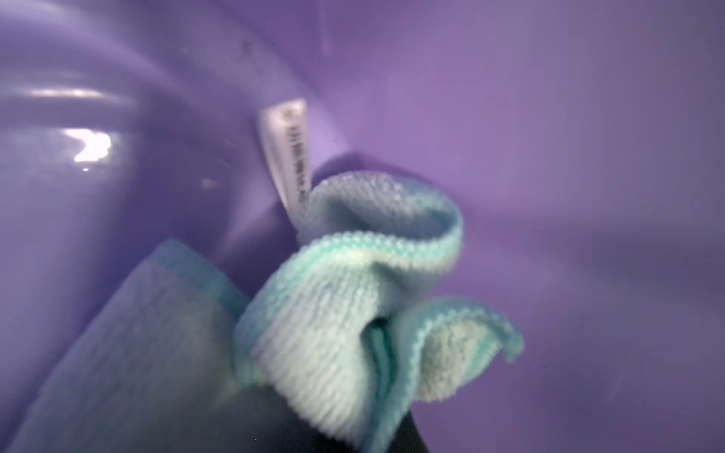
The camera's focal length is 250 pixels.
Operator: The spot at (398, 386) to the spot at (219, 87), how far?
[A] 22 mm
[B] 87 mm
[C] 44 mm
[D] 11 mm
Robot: [B]
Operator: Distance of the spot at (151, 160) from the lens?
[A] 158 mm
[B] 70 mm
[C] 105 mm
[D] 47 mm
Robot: [B]
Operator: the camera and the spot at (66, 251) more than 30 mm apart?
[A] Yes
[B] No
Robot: [A]
